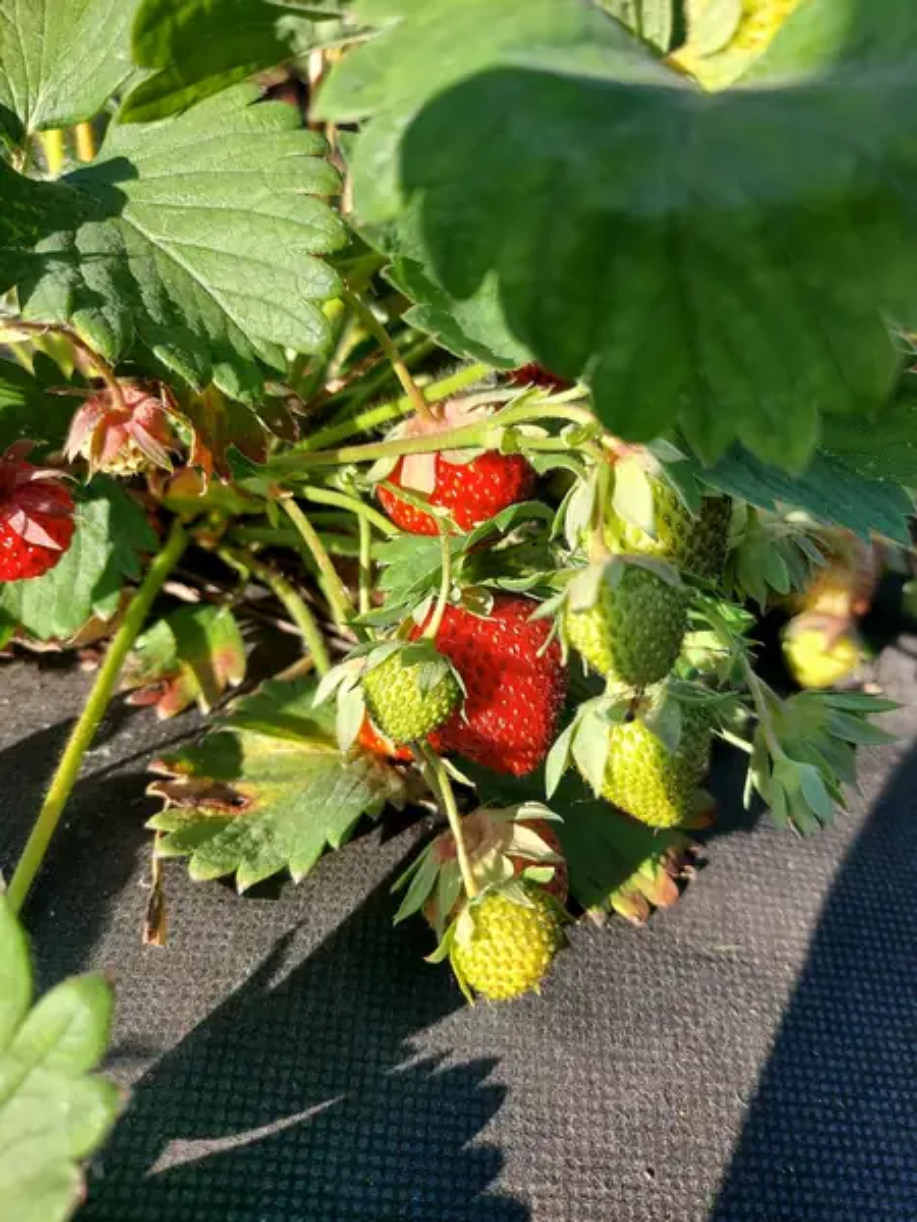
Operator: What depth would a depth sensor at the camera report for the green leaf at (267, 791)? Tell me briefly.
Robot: It's about 36.0 centimetres away.
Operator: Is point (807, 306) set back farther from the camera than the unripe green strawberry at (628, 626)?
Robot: no
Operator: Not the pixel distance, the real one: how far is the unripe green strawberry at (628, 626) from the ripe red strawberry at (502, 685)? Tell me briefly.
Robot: They're about 5.6 centimetres apart.
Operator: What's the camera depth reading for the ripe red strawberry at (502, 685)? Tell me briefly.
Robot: 33.2 centimetres.
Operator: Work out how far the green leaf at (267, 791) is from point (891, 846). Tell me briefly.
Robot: About 15.3 centimetres.
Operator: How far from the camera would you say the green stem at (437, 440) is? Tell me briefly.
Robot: About 31.7 centimetres.
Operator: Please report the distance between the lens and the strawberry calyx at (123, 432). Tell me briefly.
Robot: About 31.5 centimetres from the camera.
